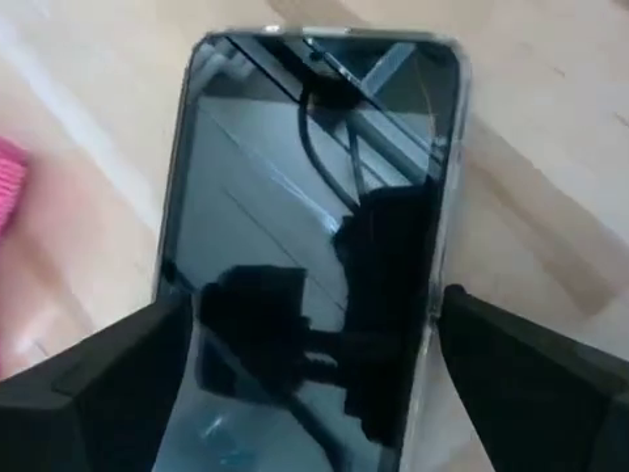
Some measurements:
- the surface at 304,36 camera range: 10.6 cm
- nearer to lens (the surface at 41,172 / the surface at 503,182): The surface at 503,182
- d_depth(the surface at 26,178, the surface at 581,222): 3.4 cm
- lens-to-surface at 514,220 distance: 10.6 cm
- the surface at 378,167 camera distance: 10.4 cm
